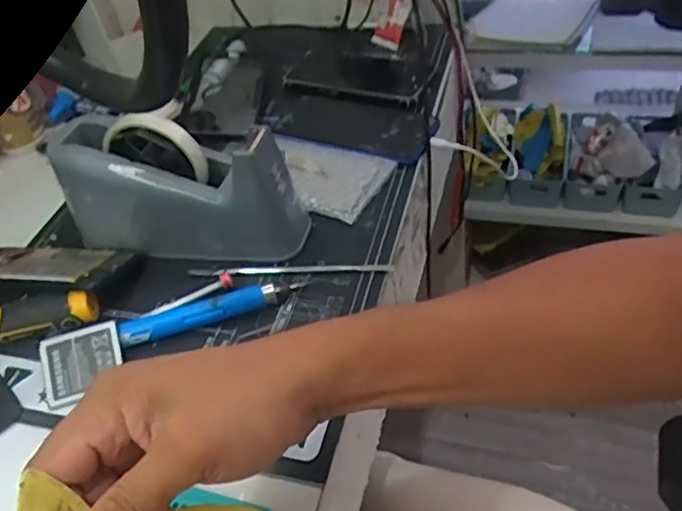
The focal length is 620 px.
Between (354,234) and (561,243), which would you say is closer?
(354,234)

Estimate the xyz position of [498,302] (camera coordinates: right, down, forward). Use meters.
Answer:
(0.080, 0.024, 0.317)

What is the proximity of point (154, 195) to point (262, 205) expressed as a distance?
8.9 cm

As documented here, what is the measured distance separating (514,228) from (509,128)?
201 mm

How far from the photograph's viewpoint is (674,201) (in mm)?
1098

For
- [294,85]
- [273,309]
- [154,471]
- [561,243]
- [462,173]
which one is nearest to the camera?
[154,471]

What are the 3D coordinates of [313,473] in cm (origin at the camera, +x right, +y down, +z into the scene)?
(-1.7, 13.4, 38.0)

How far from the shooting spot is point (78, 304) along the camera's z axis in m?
0.47

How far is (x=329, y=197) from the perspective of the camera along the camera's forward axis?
0.55 meters

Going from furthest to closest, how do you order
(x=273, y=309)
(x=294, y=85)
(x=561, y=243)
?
(x=561, y=243)
(x=294, y=85)
(x=273, y=309)

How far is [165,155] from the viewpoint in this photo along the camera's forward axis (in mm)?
490

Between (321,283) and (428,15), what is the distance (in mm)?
374

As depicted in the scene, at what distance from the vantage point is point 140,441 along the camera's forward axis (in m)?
0.26

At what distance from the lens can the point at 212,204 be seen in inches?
19.30

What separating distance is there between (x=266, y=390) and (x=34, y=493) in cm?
9.6

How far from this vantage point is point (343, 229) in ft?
1.74

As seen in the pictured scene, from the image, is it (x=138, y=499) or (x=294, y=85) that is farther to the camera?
(x=294, y=85)

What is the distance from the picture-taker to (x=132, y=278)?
52.3 cm

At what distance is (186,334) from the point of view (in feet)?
1.55

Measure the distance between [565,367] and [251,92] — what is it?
0.48 meters

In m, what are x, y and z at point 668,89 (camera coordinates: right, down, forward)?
(1.022, -0.517, 1.932)

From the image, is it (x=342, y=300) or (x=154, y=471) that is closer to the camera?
(x=154, y=471)

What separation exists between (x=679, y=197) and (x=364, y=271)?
0.85 m
